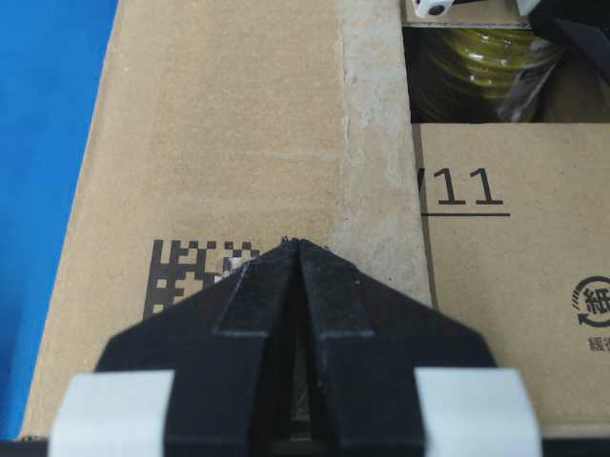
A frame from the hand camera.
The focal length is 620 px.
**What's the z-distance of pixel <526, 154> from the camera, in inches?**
6.1 in.

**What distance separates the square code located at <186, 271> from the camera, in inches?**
5.3 in.

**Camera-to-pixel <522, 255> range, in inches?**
5.6 in.

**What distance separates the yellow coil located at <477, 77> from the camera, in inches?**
7.7 in.

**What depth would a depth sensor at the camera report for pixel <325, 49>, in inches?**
6.5 in.

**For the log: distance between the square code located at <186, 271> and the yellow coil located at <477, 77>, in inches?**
4.6 in.

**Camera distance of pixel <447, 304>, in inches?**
5.3 in.

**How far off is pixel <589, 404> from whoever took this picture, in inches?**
5.0 in.

